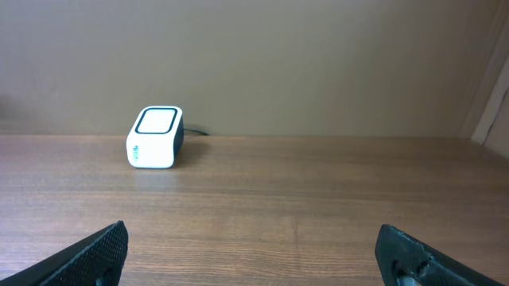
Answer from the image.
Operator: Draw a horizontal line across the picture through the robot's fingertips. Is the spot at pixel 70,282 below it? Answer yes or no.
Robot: yes
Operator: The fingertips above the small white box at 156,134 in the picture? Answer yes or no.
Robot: no
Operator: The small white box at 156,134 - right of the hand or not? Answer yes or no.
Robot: no
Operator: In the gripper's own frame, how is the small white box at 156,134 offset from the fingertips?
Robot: left: 18.4cm, then down: 11.8cm, then forward: 37.5cm
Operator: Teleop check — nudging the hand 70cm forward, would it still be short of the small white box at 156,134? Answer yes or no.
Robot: no
